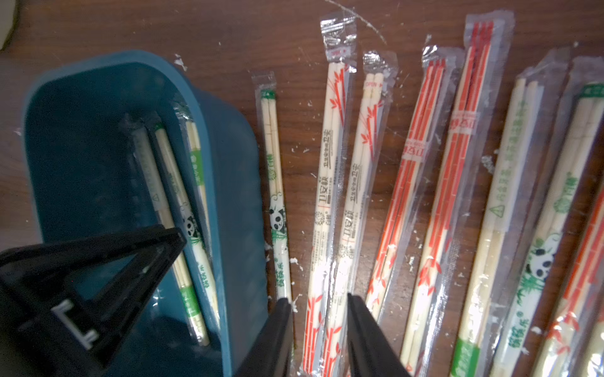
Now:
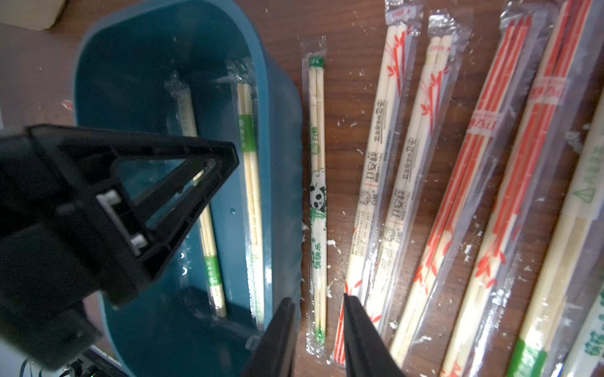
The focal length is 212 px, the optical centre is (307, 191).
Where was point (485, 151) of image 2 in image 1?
[417, 175]
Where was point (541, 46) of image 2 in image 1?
[454, 84]
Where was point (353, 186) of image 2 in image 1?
[310, 208]
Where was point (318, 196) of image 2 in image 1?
[277, 218]
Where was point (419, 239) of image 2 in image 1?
[370, 254]
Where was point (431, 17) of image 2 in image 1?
[365, 56]
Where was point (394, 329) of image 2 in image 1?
hidden
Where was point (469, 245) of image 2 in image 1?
[412, 257]
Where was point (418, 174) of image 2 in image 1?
[364, 195]
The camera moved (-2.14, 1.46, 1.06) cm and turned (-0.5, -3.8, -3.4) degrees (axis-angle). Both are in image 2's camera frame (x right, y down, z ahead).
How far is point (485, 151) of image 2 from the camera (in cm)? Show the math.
Same point in image 1: (417, 175)
Lens distortion: small
Corrected for the turn = (417, 175) rotated by (0.5, 3.8, 3.4) degrees = (436, 180)
Parallax in x = 436 - 485 = -49 px
Pixels from centre = 436 - 307 = 129 px
Depth = (focal length * move right - pixels from centre * move ahead) / parallax = (212 * (-2.14) - 129 * 1.06) / (-49) = (-453.68 - 136.74) / (-49) = -590.42 / (-49) = 12.0 cm
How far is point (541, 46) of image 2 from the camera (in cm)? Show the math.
Same point in image 1: (454, 84)
Lens distortion: small, but non-square pixels can throw off triangulation
Depth by eye ~ 11.0 cm
